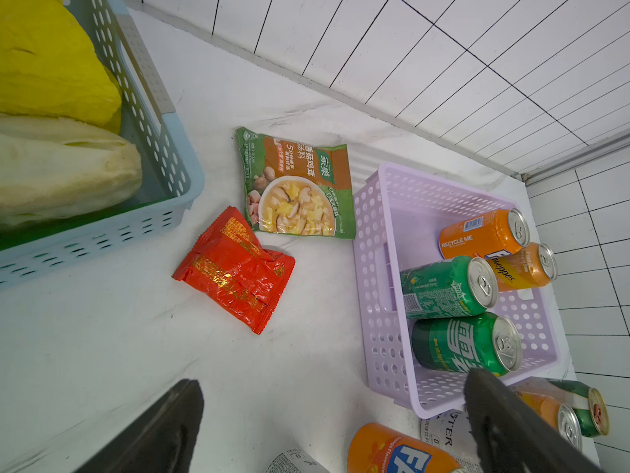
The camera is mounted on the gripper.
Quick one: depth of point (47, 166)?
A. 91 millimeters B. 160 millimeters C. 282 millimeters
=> B
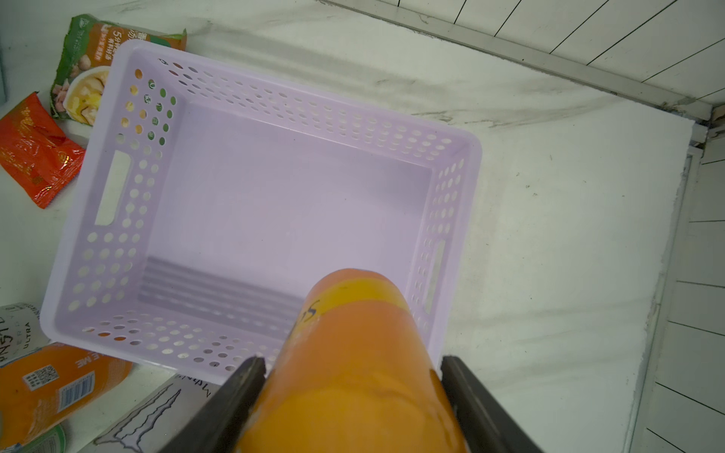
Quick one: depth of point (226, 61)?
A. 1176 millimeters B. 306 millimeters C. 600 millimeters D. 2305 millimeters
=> B
